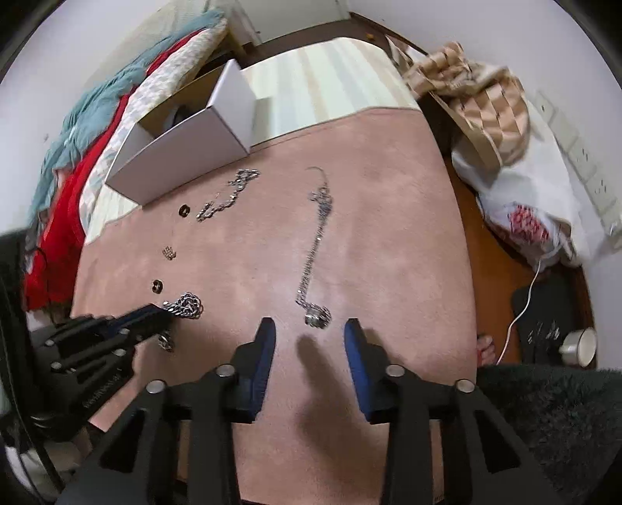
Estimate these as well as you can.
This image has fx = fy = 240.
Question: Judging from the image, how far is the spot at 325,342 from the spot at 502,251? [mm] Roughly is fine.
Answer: ~622 millimetres

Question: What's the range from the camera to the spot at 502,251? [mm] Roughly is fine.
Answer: ~492 millimetres

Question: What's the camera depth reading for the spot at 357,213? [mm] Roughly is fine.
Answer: ~164 millimetres

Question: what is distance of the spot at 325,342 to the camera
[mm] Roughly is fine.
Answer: ~143 millimetres

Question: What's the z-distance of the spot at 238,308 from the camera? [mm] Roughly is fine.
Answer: ~169 millimetres

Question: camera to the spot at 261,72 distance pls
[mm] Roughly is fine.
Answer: ~292 millimetres

